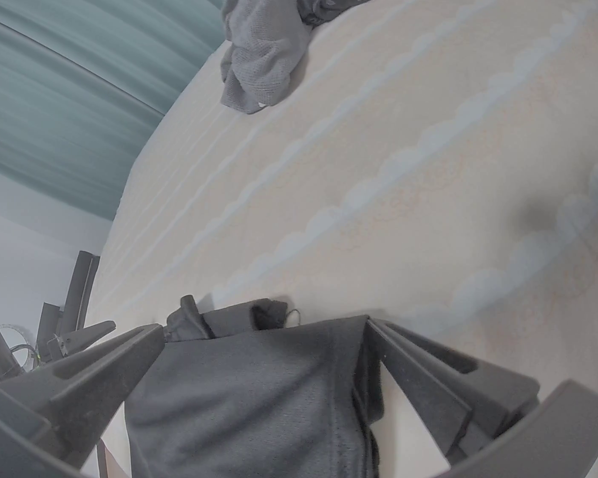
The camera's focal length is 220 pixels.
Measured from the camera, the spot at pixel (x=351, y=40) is 17.6cm away.
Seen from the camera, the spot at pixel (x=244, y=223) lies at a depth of 18.7cm.
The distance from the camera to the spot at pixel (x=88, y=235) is 171.4cm.
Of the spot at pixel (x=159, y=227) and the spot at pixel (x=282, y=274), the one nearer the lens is the spot at pixel (x=282, y=274).
